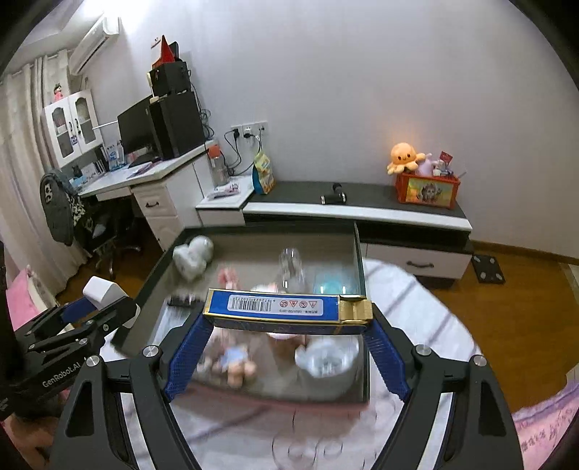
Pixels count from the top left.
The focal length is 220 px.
The distance between the lens and the point at x=343, y=96 is 37 inches.
Measured from the camera, the point at x=433, y=248 is 35 inches away.
Between the point at x=281, y=171 and the point at x=390, y=403, the distance is 52 inches.
The point at x=428, y=206 lies at roughly 37 inches from the camera.
The range from the camera to the point at x=261, y=405 is 7 inches.
In this image, the depth of the point at x=390, y=403 is roughly 6 inches.
The distance of the point at x=172, y=186 from the point at x=261, y=405 is about 43 inches.
Of the point at x=281, y=171 and the point at x=172, y=186, the more distant from the viewpoint is the point at x=281, y=171.
